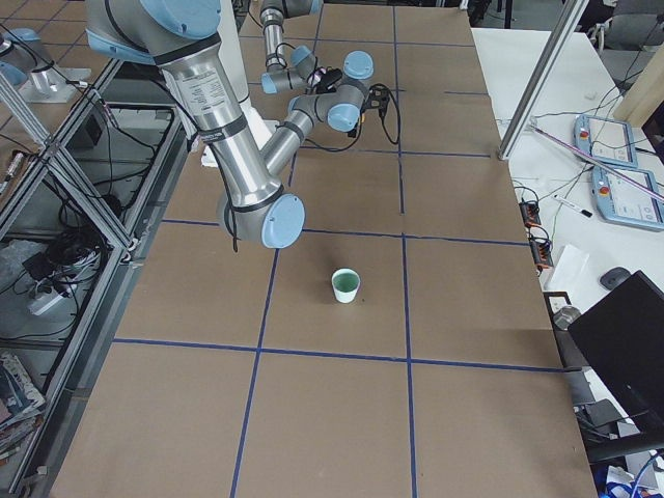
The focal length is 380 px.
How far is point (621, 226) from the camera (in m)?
1.395
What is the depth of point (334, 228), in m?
1.259
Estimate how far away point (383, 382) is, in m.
0.977
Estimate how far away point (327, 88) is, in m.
1.286
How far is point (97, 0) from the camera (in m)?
0.613
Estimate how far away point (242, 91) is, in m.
1.260
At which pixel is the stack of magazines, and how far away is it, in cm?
(22, 404), 152.3 cm
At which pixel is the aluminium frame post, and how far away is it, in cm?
(571, 18), 101.4 cm
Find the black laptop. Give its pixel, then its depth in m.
(621, 339), 0.830 m
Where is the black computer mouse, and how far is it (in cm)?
(614, 276), 122.3 cm
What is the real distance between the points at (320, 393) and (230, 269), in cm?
45.6
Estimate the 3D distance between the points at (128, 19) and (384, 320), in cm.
86.9
